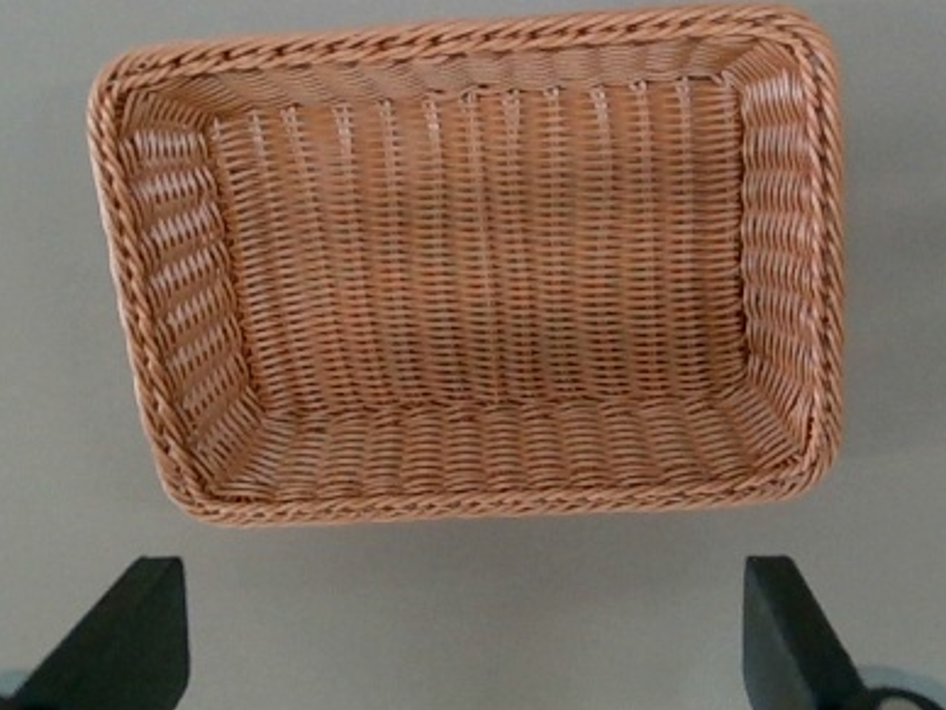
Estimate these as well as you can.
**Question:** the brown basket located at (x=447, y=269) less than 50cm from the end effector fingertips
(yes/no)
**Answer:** yes

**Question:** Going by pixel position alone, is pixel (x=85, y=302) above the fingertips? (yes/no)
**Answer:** yes

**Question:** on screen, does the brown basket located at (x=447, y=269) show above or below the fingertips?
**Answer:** above

